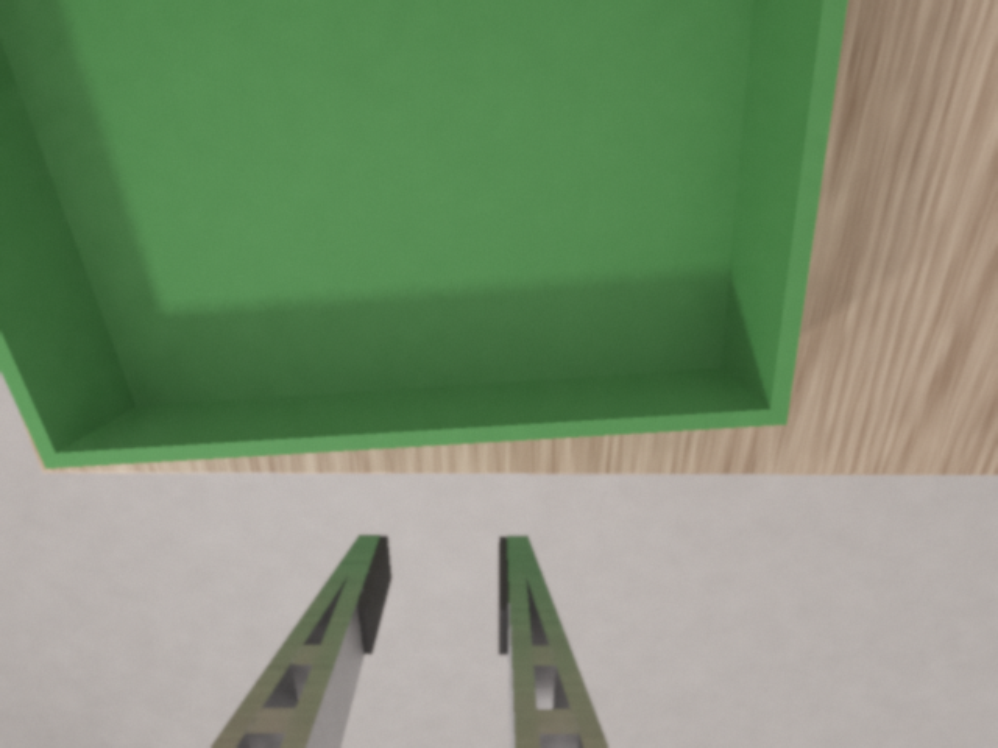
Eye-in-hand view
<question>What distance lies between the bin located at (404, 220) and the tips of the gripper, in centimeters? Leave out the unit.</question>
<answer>15.7</answer>
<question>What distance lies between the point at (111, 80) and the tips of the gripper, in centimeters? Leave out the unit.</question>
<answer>23.5</answer>
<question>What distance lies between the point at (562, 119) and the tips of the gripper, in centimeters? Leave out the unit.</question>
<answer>17.7</answer>
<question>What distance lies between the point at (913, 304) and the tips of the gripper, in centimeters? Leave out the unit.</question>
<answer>25.0</answer>
